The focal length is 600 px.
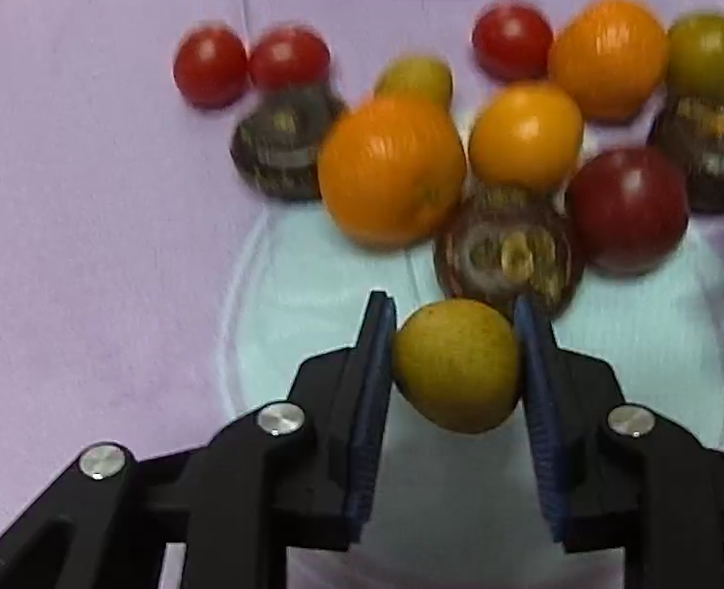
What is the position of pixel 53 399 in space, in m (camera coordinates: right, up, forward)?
(-0.097, -0.038, 0.168)

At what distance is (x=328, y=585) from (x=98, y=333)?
10.1cm

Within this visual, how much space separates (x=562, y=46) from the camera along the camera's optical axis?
0.585 ft

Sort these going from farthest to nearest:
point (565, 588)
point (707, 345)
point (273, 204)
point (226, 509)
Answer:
point (273, 204), point (707, 345), point (565, 588), point (226, 509)

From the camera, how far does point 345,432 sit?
3.47 inches

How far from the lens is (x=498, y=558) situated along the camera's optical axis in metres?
0.141

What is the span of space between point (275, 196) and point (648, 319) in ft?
0.409

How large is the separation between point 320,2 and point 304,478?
8.41 inches

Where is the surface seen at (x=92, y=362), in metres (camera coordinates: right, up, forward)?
(-0.085, -0.025, 0.173)

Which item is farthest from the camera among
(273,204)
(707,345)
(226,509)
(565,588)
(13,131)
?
(13,131)

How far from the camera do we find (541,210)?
0.160m

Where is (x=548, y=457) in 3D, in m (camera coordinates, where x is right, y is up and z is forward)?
(0.027, -0.025, 0.084)

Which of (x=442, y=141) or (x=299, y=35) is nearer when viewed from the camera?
(x=442, y=141)

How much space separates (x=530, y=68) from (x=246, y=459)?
0.173 m

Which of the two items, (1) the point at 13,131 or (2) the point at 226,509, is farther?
(1) the point at 13,131

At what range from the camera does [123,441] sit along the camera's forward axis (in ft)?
0.534

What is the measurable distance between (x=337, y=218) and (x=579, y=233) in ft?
0.224

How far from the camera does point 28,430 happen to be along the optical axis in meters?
0.164

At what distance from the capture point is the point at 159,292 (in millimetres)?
183

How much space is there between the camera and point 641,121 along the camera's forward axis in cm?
19.3

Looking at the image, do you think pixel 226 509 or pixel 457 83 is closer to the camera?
pixel 226 509

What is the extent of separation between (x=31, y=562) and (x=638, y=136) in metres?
0.212

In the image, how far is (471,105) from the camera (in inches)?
8.02
